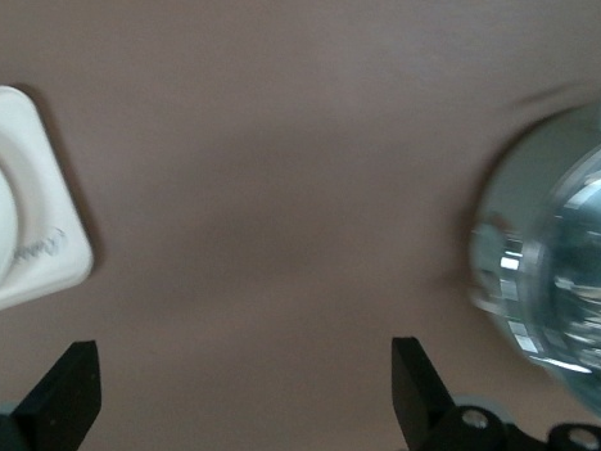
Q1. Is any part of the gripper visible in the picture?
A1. Yes, parts of it show along the bottom edge.

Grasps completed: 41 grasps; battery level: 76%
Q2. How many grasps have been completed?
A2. 41 grasps

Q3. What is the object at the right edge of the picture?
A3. It is a clear, rounded object that looks like glass or shiny plastic, partly cut off by the edge.

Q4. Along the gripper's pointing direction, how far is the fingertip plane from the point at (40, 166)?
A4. The point at (40, 166) is 14.3 in ahead.

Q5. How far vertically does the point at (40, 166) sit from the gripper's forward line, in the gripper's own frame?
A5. Move 0.7 in up.

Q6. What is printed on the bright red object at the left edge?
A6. The object at the left edge is white, not red, and the small grey print on it is too blurry to read with certainty.

